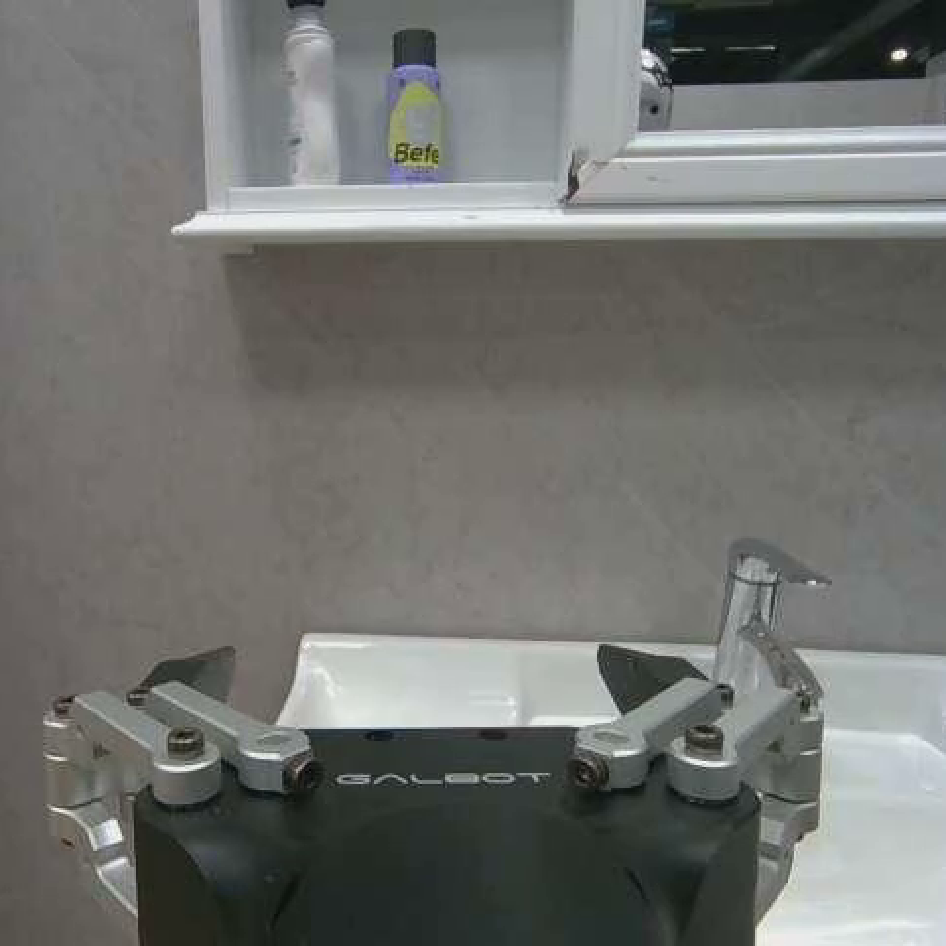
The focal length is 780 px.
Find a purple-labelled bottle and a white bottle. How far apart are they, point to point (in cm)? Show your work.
Purple-labelled bottle: pixel (416, 109), depth ≈ 58.7 cm
White bottle: pixel (310, 44), depth ≈ 59.1 cm
Gap across the image ≈ 9.7 cm
Depth gap = 59.1 - 58.7 = 0.4 cm
Straight-line distance = sqrt(gap across the image^2 + depth gap^2) = sqrt(9.7^2 + 0.4^2) = 9.7 cm
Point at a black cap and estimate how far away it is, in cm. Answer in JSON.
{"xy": [410, 44], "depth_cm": 59.5}
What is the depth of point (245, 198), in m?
0.594
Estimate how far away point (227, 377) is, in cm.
72.8
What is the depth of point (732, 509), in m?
0.704
